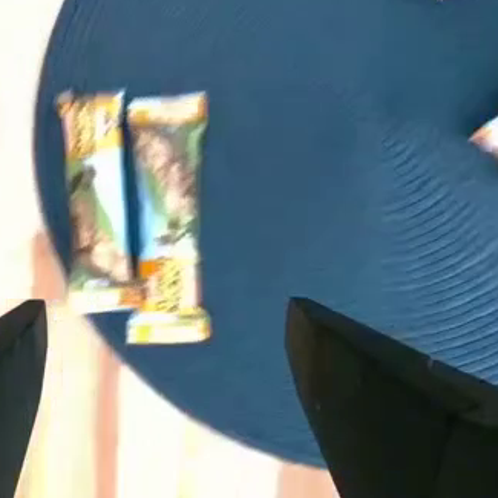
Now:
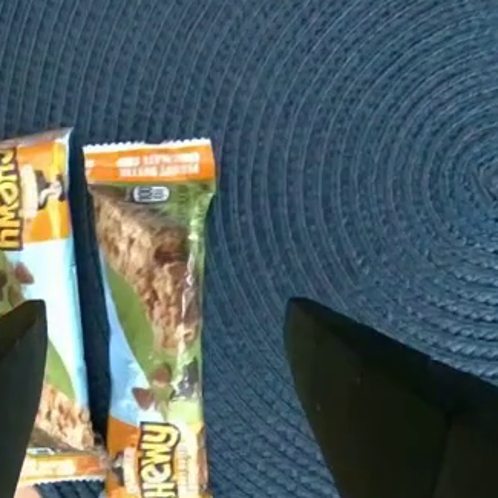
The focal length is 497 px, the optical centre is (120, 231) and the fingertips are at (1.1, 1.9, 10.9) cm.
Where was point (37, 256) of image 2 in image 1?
[101, 161]
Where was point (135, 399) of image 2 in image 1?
[155, 244]
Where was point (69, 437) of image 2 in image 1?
[116, 272]
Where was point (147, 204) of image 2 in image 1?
[165, 131]
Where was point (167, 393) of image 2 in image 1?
[175, 236]
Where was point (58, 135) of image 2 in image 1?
[118, 92]
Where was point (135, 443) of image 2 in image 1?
[156, 271]
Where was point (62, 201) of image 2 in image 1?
[118, 128]
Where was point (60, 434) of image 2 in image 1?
[110, 270]
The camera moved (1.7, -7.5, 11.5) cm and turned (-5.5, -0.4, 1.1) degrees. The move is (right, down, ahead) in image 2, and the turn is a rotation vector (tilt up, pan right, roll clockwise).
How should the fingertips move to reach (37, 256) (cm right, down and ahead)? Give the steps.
Match in image 1: (101, 161)
Lens distortion: small
Without the rotation = (101, 161) rotated by (5.5, 0.4, -1.1) degrees = (102, 112)
Parallax in y = 112 - 256 = -144 px
Pixels from centre = 112 - 231 = -119 px
Depth = (focal length * move down - pixels from centre * move ahead) / parallax = (497 * (-7.5) - (-119) * 11.5) / (-144) = (-3727.5 - (-1368.5)) / (-144) = -2359 / (-144) = 16.4 cm
Right of the camera = (x - centre x) * depth / focal length = (37 - 120) * 16.4 / 497 = -2.7 cm
Down from the camera = (y - centre y) * depth / focal length = (256 - 231) * 16.4 / 497 = 0.8 cm
Offset = (right, down, depth) - fingertips = (-2.7, 0.8, 16.4) - (1.1, 1.9, 10.9) = (-3.8, -1.1, 5.5) cm
If I closed now, would that point be between the fingertips? no
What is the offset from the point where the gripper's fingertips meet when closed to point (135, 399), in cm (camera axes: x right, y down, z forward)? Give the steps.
Match in image 1: (155, 244)
Lens distortion: small
Without the rotation = (155, 244) rotated by (5.5, 0.4, -1.1) degrees = (158, 196)
Parallax in y = 196 - 399 = -203 px
Pixels from centre = 196 - 231 = -35 px
Depth = (focal length * move down - pixels from centre * move ahead) / parallax = (497 * (-7.5) - (-35) * 11.5) / (-203) = (-3727.5 - (-402.5)) / (-203) = -3325 / (-203) = 16.4 cm
Right of the camera = (x - centre x) * depth / focal length = (135 - 120) * 16.4 / 497 = 0.5 cm
Down from the camera = (y - centre y) * depth / focal length = (399 - 231) * 16.4 / 497 = 5.5 cm
Offset = (right, down, depth) - fingertips = (0.5, 5.5, 16.4) - (1.1, 1.9, 10.9) = (-0.6, 3.6, 5.5) cm
If I closed now, would that point be between the fingertips? no
